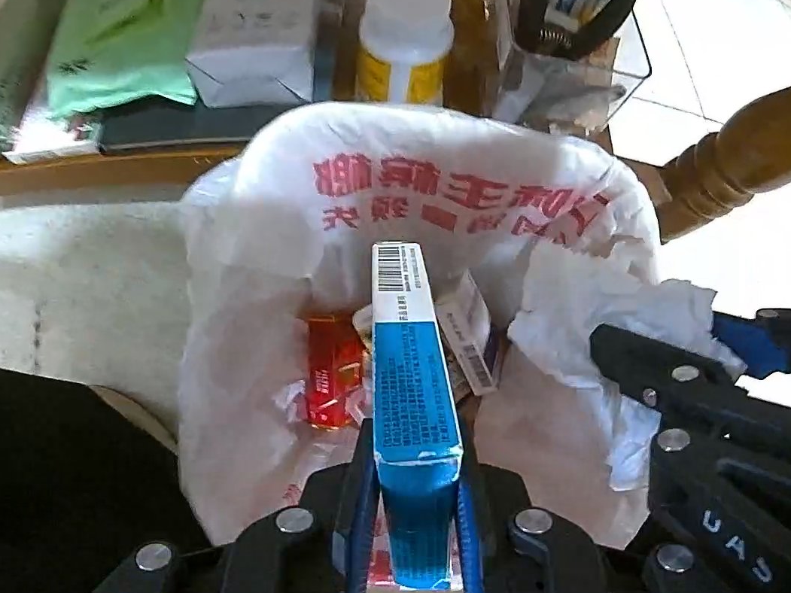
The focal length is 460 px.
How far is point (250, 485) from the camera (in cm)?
21.4
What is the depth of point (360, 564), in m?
0.074
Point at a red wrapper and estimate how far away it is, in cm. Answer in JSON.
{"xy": [333, 374], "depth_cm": 34.3}
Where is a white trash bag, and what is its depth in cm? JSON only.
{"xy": [420, 201], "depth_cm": 28.5}
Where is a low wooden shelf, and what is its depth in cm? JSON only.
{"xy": [44, 178], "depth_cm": 24.5}
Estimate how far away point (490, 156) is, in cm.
23.3
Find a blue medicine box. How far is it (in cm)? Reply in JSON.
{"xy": [412, 381], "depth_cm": 10.9}
